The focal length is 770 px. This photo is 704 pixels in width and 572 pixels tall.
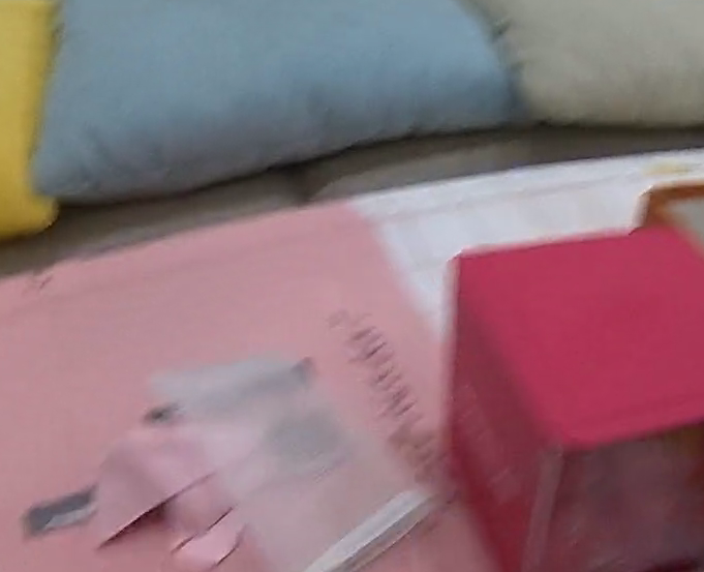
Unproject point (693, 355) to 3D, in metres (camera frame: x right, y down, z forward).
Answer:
(0.124, 0.023, 0.262)

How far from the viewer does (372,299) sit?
0.486 m

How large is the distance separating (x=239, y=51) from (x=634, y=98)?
34.0 cm

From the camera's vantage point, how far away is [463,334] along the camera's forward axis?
312 millimetres

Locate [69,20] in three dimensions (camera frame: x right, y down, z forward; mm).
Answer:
(-280, -265, 692)

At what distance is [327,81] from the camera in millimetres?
607

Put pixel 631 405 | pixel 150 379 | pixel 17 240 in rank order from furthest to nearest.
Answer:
pixel 17 240 → pixel 150 379 → pixel 631 405

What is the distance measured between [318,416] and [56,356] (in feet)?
0.589

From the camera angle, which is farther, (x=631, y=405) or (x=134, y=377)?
(x=134, y=377)

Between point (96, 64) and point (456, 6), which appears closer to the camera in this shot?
point (96, 64)

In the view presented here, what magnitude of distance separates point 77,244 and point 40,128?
0.100 metres

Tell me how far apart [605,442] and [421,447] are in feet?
0.537

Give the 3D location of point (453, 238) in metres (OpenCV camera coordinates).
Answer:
(0.070, -0.034, 0.537)

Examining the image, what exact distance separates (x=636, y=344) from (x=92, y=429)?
0.291 metres

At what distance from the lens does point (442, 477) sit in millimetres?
367

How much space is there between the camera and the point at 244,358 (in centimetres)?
42.5

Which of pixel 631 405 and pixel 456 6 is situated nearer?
pixel 631 405

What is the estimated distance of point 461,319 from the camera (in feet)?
1.024

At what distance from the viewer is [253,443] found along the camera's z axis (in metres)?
0.379

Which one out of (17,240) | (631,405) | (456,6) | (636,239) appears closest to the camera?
(631,405)

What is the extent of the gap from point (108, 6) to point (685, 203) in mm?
567

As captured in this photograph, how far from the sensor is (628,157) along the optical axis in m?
0.647

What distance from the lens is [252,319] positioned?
18.78 inches
